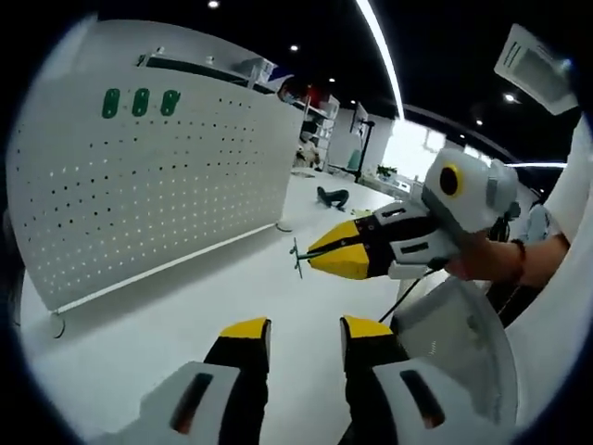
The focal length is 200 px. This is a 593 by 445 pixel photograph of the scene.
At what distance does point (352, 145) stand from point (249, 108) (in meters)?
5.518

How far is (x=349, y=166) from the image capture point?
2098 millimetres

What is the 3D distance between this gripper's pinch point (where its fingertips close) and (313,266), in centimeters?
4.2

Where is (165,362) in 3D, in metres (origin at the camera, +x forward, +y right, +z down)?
(0.170, -0.186, 0.184)

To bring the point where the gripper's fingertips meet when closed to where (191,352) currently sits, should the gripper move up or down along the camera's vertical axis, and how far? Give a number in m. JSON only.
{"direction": "down", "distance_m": 0.127}

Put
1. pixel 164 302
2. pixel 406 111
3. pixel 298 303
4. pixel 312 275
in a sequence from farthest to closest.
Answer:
pixel 406 111, pixel 312 275, pixel 298 303, pixel 164 302

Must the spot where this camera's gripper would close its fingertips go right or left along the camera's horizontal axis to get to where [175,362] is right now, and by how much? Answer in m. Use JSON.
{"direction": "left", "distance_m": 0.169}

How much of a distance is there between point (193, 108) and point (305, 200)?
741 mm

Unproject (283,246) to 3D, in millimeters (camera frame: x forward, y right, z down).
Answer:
(536, -48, 52)

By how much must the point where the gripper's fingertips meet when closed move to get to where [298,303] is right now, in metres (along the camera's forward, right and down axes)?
(0.229, -0.002, 0.095)

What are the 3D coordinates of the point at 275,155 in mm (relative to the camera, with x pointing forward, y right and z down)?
(497, -69, -192)

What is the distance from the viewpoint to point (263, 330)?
90mm

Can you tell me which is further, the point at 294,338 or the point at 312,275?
the point at 312,275

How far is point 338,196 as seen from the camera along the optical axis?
0.979 meters

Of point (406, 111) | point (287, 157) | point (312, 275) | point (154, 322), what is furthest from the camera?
point (406, 111)

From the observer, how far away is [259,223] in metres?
0.568

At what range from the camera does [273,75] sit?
2995mm

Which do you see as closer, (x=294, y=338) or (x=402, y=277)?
(x=402, y=277)

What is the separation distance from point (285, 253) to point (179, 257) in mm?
265

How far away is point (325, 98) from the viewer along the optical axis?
13.838 ft

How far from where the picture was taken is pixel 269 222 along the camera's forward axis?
2.001ft

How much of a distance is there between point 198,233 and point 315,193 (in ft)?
2.840

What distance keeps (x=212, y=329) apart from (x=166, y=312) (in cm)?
8.7

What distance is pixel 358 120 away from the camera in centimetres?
183.9

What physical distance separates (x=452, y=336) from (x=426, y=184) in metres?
0.296

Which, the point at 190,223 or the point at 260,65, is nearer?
the point at 190,223

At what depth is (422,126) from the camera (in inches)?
167.68
